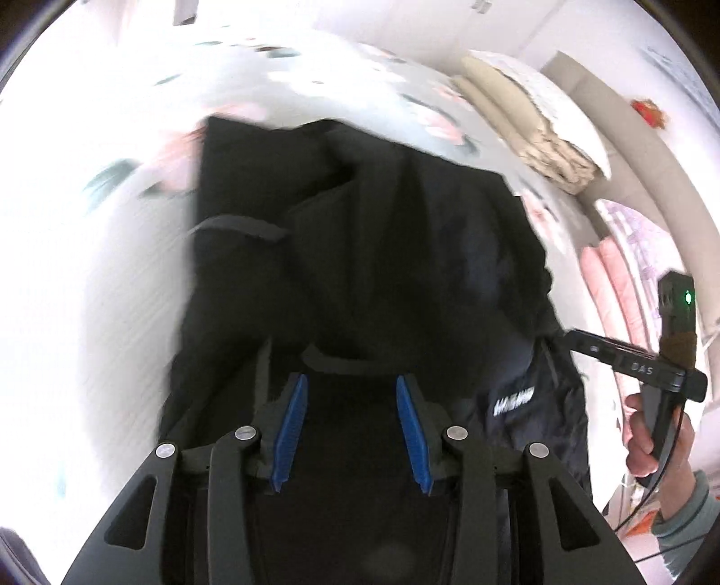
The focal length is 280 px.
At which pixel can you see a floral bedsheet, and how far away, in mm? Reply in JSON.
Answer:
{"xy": [315, 77], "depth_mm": 426}

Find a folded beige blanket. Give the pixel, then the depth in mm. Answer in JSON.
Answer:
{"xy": [531, 131], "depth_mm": 610}

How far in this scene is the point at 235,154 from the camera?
209mm

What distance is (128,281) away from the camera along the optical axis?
6.94 inches

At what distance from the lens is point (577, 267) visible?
54.6cm

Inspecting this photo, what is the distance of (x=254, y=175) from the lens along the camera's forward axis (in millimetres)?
209

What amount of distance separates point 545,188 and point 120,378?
1.048 meters

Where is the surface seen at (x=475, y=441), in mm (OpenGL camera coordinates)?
(35, -40, -68)

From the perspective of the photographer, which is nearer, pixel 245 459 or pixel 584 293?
pixel 245 459

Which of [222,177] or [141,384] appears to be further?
[222,177]

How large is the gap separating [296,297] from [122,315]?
0.148 meters

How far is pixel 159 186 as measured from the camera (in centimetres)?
21.8

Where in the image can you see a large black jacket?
[369, 252]

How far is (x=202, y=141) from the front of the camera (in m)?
0.205

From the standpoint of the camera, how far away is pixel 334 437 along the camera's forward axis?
18.1cm

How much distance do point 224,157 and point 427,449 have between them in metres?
0.260

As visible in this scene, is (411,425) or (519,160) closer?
(411,425)

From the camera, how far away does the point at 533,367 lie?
286 millimetres

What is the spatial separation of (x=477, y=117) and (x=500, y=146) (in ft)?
0.603

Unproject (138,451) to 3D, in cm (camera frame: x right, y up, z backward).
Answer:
(-15.5, -10.6, -13.4)
